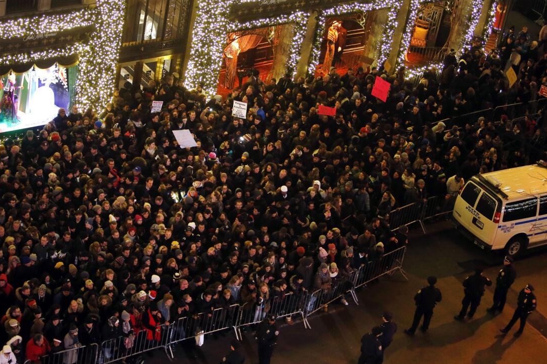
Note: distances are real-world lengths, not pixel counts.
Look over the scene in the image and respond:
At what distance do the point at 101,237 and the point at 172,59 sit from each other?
10719 millimetres

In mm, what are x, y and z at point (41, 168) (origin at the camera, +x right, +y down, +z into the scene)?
(-5743, -335, 23521)

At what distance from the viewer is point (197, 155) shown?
25342mm

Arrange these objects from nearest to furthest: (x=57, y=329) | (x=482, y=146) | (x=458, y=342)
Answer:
(x=57, y=329) → (x=458, y=342) → (x=482, y=146)

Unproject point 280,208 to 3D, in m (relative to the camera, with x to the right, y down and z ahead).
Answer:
(0.18, 0.67, 23.91)

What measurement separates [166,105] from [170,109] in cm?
98

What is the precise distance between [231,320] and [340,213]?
4470mm

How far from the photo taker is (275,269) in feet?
72.4

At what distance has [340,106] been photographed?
2933cm

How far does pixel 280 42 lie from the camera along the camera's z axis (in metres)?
32.6

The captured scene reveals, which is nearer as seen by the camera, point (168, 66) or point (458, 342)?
point (458, 342)

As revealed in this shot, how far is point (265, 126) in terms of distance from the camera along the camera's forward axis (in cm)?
2782

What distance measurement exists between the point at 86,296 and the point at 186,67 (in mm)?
12283

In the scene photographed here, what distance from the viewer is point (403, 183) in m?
26.3

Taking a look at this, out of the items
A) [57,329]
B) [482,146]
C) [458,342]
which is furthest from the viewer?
[482,146]

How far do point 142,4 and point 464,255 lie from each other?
12.2 m

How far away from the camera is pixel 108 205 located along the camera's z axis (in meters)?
22.0

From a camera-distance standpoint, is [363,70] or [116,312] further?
[363,70]

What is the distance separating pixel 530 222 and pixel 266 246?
25.6 feet

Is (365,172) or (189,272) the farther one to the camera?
(365,172)

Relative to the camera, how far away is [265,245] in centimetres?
2264

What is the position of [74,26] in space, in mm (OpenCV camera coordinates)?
(-5689, -4468, 27211)

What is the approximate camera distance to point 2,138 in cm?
2717
